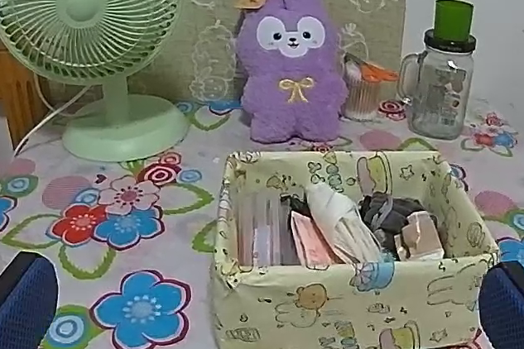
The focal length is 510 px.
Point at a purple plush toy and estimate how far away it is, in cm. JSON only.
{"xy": [290, 63], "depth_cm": 65.4}
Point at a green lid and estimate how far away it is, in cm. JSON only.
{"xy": [454, 21], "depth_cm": 62.2}
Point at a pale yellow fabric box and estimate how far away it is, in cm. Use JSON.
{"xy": [347, 312], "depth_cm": 32.0}
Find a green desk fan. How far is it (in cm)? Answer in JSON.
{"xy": [93, 38], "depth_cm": 51.2}
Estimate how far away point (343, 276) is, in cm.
30.6
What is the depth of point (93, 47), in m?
0.52
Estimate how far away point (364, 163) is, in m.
0.45
